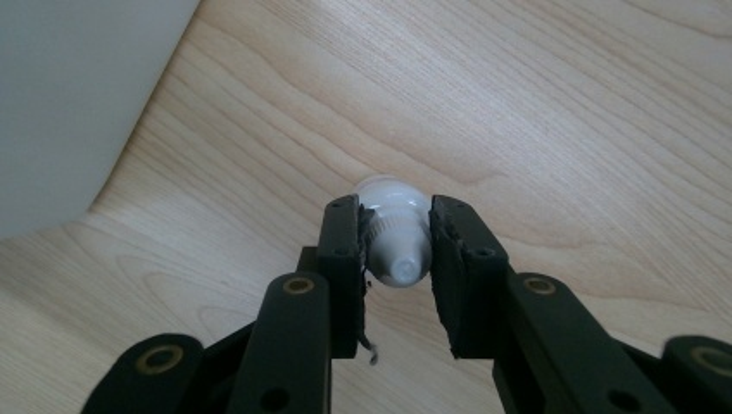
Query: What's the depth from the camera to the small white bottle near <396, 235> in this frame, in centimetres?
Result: Around 9.3 centimetres.
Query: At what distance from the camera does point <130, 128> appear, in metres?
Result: Around 0.153 metres.
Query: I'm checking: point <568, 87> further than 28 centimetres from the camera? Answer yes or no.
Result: No.
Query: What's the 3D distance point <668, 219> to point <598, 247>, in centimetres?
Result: Around 3.1 centimetres.
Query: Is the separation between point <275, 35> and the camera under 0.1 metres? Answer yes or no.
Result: No.
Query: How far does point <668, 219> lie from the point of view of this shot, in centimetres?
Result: Around 15.8 centimetres.
